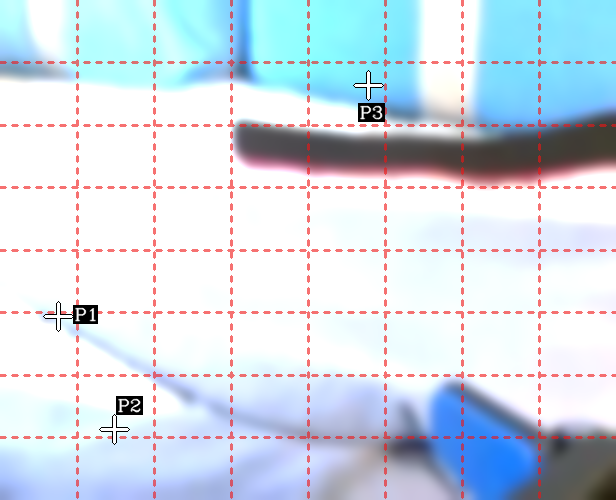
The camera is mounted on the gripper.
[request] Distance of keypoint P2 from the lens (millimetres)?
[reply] The range from the camera to keypoint P2 is 284 millimeters.
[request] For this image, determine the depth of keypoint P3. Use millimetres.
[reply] Keypoint P3 lies at roughly 555 millimeters from the camera.
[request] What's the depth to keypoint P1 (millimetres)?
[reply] In this image, the depth of keypoint P1 is roughly 356 millimeters.
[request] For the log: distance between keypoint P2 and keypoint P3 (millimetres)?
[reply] As the crow flies, keypoint P2 to keypoint P3 is 369 millimeters.
